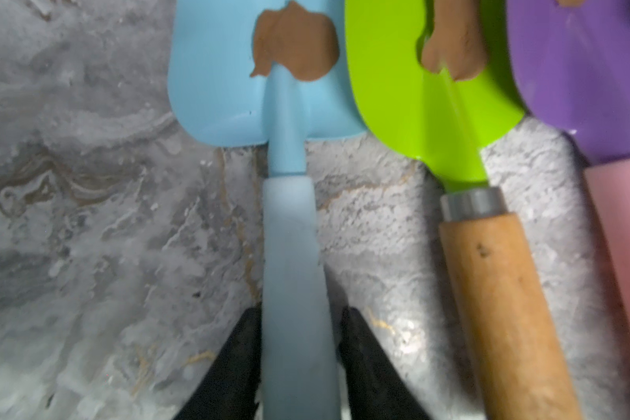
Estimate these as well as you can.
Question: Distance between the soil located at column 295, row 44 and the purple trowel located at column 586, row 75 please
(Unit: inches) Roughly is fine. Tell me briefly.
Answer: Somewhere around 4 inches.

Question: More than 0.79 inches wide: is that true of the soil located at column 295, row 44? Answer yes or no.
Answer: Yes.

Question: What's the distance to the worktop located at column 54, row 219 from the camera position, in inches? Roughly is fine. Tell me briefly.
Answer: Somewhere near 4 inches.

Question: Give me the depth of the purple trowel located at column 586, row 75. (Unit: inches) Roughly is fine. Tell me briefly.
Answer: 3 inches.

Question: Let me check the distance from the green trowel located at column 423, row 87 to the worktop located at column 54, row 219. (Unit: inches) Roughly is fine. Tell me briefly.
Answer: Somewhere around 6 inches.

